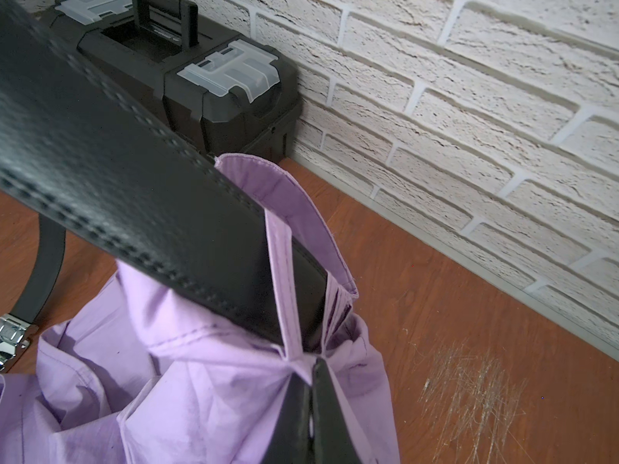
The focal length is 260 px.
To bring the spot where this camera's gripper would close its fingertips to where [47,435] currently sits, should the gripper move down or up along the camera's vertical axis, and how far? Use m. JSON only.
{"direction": "down", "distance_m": 0.125}

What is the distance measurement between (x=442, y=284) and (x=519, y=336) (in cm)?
13.0

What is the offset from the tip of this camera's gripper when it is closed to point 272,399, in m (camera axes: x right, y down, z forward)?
(-0.016, 0.008, 0.001)

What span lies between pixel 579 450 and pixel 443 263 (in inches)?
10.58

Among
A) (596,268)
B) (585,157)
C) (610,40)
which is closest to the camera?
(610,40)

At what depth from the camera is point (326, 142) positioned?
493 mm

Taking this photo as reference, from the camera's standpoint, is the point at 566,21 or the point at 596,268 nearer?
the point at 566,21

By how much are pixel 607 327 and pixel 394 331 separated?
0.353 meters

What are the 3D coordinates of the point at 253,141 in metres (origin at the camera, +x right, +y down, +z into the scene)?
(-0.086, -0.131, 0.402)

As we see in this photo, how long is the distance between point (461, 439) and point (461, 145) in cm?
36.0

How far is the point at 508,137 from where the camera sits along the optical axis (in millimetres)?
321

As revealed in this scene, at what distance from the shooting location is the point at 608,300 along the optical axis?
15.23 inches

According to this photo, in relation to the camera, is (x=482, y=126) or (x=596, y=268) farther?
(x=596, y=268)

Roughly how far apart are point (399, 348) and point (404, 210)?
235 millimetres

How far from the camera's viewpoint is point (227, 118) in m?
0.341

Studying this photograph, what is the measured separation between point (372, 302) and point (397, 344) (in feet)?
0.210

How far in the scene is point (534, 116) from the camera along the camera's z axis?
292mm

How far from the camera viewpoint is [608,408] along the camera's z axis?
0.363 m

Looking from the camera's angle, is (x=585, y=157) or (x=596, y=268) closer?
(x=585, y=157)

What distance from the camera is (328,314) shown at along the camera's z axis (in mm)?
108

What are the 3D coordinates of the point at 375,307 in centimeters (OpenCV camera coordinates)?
(10.2, 10.9, 40.4)

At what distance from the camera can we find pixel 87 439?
0.237 metres

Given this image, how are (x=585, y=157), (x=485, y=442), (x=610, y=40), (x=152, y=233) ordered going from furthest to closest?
(x=485, y=442) > (x=585, y=157) > (x=610, y=40) > (x=152, y=233)

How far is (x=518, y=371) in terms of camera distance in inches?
14.79

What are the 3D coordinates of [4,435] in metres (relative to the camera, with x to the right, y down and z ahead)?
(-0.281, 0.176, 0.248)

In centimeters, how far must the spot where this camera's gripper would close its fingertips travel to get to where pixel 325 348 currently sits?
1.3

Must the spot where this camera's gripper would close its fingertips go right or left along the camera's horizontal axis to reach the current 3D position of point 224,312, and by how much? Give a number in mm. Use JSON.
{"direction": "left", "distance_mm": 28}
